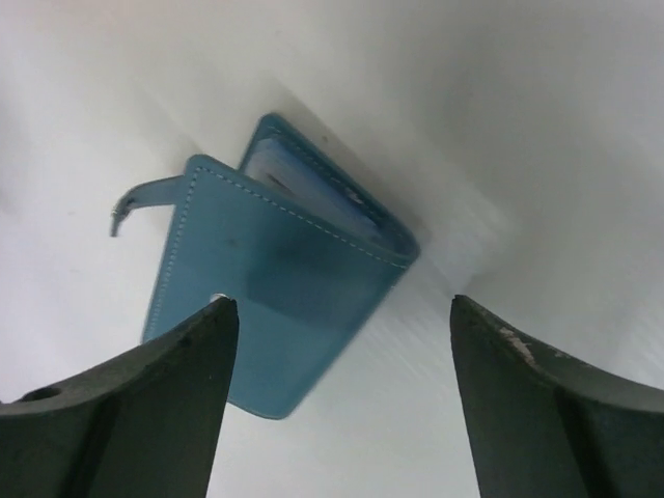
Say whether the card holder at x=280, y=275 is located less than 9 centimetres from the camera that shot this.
No.
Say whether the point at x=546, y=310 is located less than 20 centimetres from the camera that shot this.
Yes.
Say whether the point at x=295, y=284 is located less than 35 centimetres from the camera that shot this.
Yes.
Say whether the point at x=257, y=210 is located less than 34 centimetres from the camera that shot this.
Yes.
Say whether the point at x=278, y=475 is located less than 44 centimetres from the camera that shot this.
Yes.
